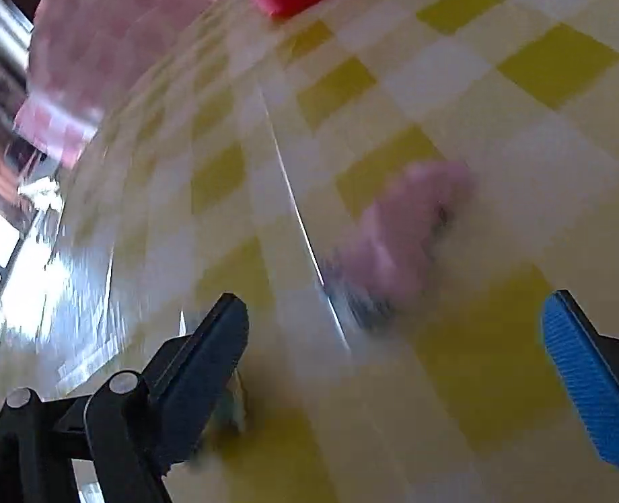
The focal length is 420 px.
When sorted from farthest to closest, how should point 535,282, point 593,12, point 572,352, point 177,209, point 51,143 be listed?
point 51,143, point 177,209, point 593,12, point 535,282, point 572,352

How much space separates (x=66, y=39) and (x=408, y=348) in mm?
1176

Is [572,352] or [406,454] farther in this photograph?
[406,454]

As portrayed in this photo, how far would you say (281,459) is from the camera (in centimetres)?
16.8

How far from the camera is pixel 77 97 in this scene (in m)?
0.93

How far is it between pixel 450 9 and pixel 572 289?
231mm

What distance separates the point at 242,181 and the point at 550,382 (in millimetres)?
233

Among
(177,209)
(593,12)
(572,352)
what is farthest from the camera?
(177,209)

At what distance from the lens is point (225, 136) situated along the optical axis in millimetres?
343

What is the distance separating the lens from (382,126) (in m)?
0.23

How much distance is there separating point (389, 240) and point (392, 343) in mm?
43

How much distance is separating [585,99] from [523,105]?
3.3 centimetres

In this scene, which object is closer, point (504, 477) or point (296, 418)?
point (504, 477)

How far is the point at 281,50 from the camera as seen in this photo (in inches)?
14.73

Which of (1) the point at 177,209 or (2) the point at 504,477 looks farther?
(1) the point at 177,209

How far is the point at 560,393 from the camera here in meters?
0.12

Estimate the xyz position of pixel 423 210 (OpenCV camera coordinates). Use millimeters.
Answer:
(48, -17, 170)

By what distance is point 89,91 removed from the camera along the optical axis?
935 mm

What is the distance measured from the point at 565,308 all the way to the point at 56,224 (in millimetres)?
674

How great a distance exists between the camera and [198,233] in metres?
0.29

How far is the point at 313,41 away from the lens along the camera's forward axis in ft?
1.13

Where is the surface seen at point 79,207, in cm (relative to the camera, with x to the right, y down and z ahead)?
(-33.4, -4.8, 52.7)

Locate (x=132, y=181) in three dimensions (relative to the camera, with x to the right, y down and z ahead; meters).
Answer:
(-0.202, -0.070, 0.431)
